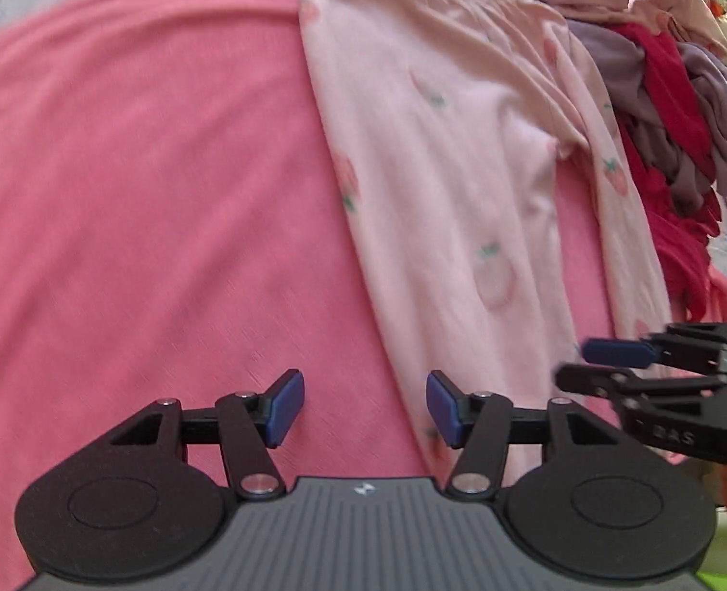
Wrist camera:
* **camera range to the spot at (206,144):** 15.5 centimetres.
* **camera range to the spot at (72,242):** 12.7 centimetres.
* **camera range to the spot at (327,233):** 16.9 centimetres.
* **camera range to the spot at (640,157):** 27.2 centimetres.
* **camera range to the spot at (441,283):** 16.5 centimetres.
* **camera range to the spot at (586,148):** 22.5 centimetres.
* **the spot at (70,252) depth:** 12.6 centimetres.
